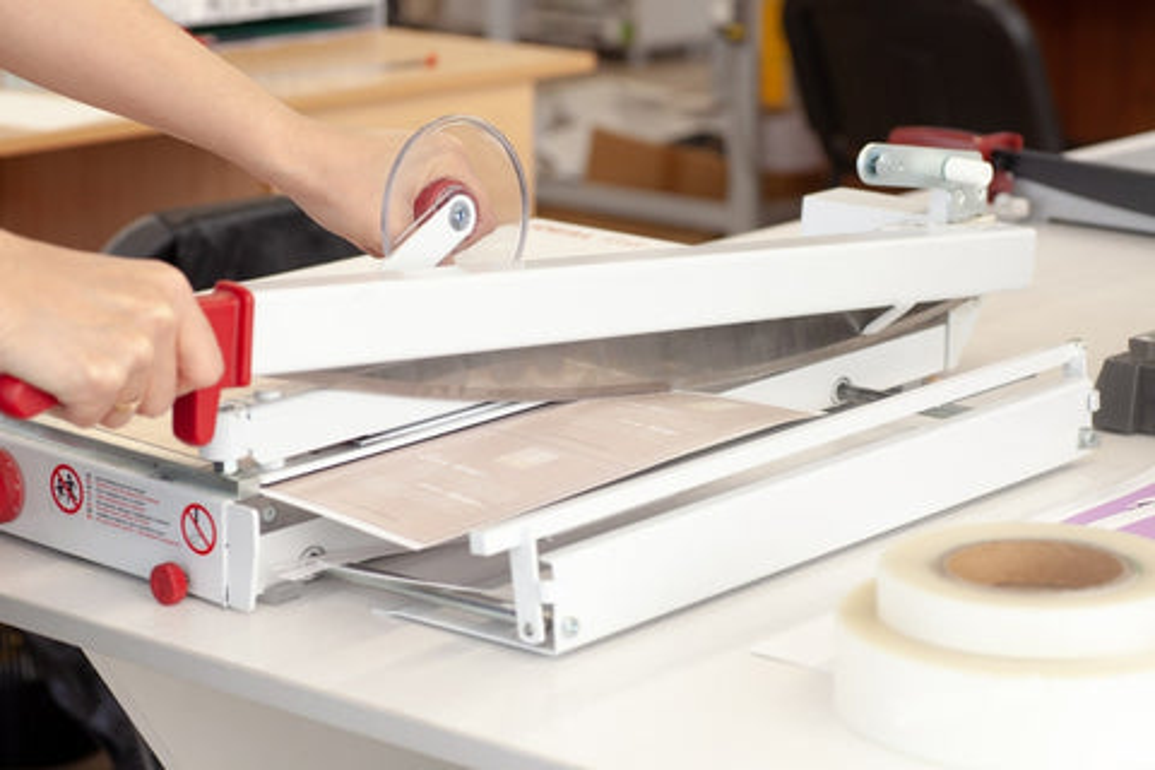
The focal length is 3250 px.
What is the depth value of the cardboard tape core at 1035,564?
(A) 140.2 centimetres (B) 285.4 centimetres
A

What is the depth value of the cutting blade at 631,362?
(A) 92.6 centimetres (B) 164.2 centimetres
B

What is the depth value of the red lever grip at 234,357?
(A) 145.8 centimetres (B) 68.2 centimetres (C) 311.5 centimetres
A

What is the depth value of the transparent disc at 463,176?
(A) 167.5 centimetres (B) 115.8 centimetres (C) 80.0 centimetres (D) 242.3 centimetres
A

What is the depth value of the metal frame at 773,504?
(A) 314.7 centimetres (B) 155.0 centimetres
B

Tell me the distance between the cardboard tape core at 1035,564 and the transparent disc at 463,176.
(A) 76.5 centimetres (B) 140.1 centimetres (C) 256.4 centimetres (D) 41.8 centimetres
D

